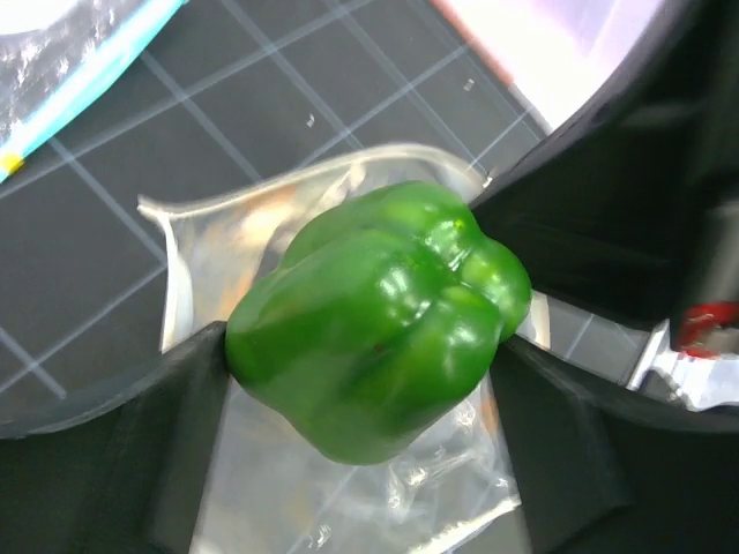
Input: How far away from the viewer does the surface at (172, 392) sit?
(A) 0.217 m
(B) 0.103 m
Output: (B) 0.103 m
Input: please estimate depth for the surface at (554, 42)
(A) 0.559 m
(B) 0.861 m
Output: (A) 0.559 m
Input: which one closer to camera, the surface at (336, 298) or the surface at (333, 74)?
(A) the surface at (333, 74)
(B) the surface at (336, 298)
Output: (B) the surface at (336, 298)
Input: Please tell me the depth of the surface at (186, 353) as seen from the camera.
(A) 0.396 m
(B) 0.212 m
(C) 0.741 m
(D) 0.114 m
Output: (D) 0.114 m
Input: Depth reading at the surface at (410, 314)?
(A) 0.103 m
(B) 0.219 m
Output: (A) 0.103 m
